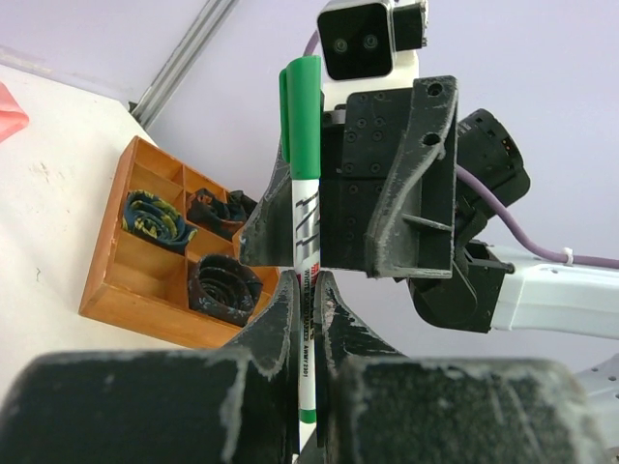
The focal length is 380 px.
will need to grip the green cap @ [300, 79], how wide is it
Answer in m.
0.014 m
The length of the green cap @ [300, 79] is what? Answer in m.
0.039 m
